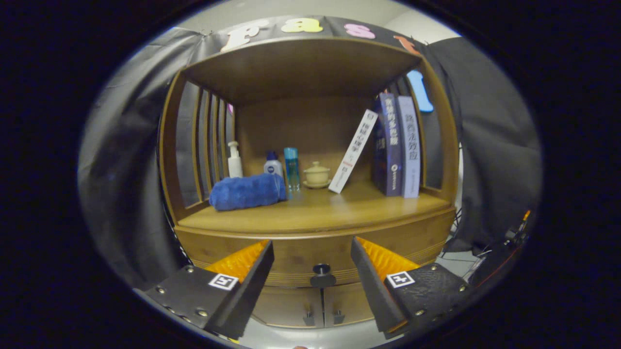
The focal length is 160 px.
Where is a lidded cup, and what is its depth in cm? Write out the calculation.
Location: (317, 174)
Endpoints: (304, 174), (328, 175)
Size in pixels = sqrt((328 - 304)^2 + (175 - 174)^2) = 24 px
Physical size: about 7.3 cm
Distance from the camera = focal length * physical size / size in pixels = 160 * 7.3 / 24 = 48.7 cm
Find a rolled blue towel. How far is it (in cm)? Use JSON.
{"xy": [248, 191], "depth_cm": 30.9}
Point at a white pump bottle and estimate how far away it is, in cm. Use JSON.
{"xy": [235, 160], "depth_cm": 45.4}
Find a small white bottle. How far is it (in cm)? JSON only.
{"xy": [273, 165], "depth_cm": 49.6}
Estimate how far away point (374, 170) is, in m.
0.479
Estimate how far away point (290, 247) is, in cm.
20.3
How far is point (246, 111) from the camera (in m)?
0.511
